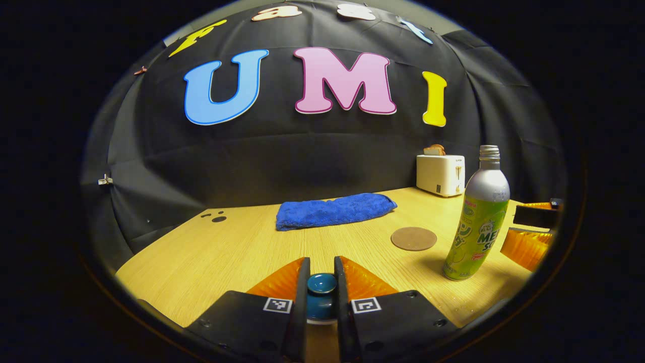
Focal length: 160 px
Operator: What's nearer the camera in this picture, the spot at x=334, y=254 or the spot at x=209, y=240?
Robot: The spot at x=334, y=254 is in front.
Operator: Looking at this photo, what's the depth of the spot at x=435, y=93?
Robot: Its depth is about 18.0 inches.
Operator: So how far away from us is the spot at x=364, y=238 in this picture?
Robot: I'd estimate 12.0 inches.
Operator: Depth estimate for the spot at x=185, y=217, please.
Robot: Around 19.4 inches.
